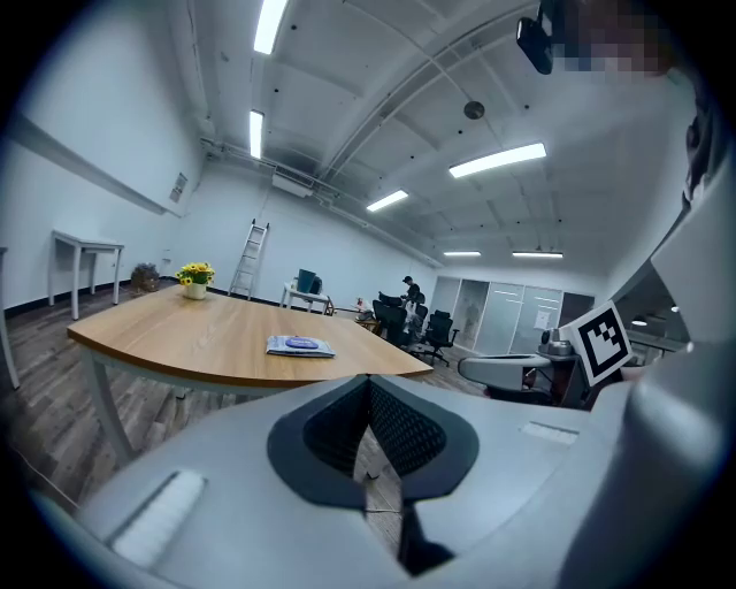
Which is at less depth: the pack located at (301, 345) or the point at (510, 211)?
The pack located at (301, 345).

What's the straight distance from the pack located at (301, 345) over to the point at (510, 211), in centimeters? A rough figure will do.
509 cm.

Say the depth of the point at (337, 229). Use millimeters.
4689 mm.

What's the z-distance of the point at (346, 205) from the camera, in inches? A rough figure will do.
170 in.

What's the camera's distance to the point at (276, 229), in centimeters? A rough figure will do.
386 cm.

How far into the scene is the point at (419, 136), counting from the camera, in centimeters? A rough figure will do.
216 cm.

